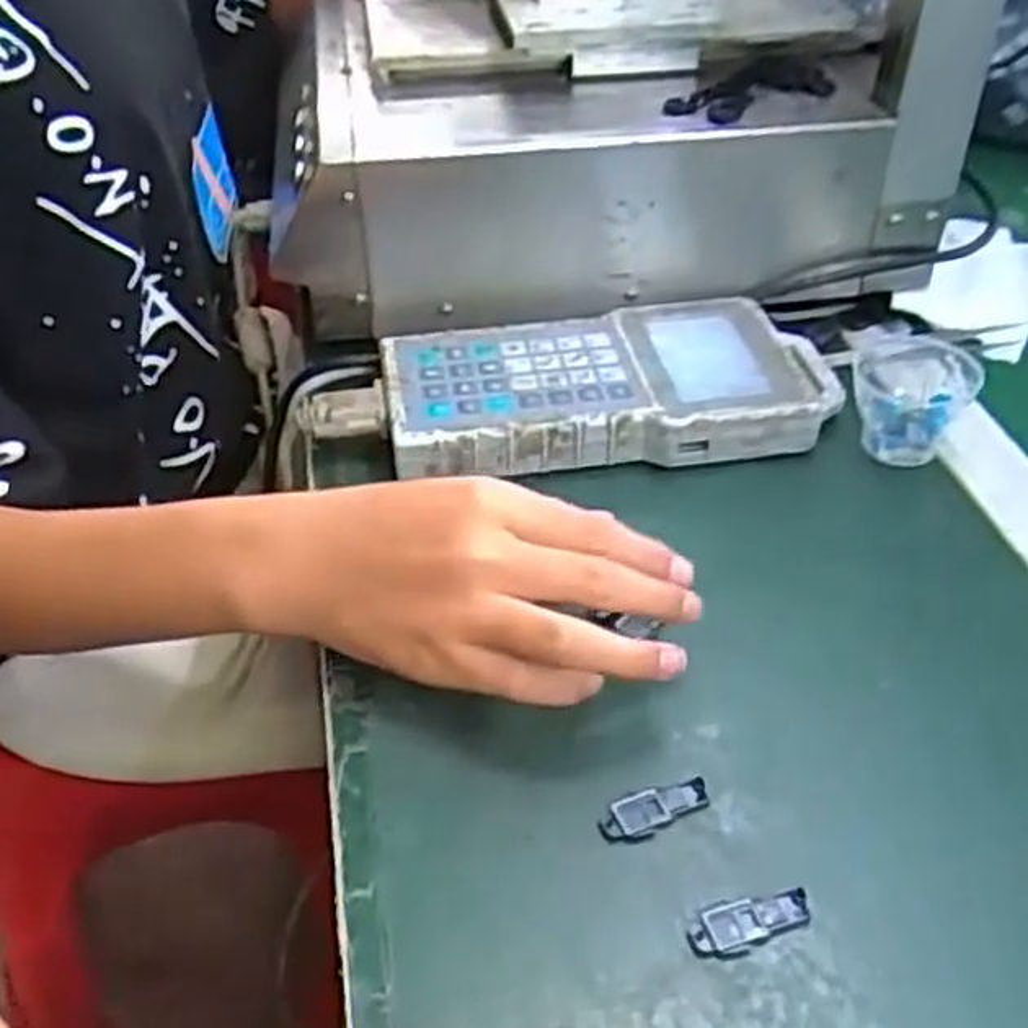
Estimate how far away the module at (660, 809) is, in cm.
37.4
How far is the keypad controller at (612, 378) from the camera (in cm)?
55.0
